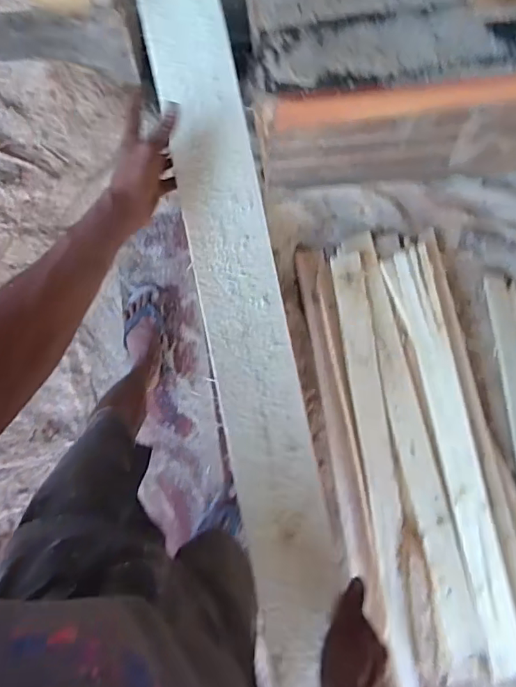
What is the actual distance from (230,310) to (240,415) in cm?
11.5

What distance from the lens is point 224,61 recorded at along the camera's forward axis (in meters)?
0.53

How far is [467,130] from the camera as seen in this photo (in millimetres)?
1125

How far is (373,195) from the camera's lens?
1.48 metres

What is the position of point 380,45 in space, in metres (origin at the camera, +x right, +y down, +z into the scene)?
(0.210, -0.519, 0.789)

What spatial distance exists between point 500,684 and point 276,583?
1.26 m

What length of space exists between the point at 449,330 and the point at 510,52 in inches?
32.93

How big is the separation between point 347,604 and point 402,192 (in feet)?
3.92

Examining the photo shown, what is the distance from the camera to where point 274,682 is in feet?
2.10

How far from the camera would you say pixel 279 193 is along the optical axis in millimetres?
1415

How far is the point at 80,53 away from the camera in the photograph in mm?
1051

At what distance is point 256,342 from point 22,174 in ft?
3.00

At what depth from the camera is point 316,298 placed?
150.8 cm

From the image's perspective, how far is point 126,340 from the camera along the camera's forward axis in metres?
1.32

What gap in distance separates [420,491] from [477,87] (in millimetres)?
1062

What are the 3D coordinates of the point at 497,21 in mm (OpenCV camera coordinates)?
(410, -562, 793)

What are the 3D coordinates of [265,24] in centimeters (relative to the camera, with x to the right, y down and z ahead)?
(1.4, -57.1, 79.3)

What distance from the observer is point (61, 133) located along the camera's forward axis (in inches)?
45.26
